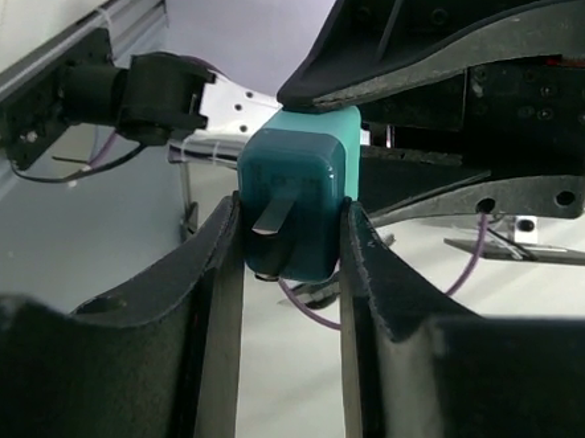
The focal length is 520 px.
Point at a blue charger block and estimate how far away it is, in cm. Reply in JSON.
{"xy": [298, 164], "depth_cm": 13.0}
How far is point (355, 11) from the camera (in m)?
0.204
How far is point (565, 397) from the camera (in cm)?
3.0
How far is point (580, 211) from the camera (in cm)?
20.5
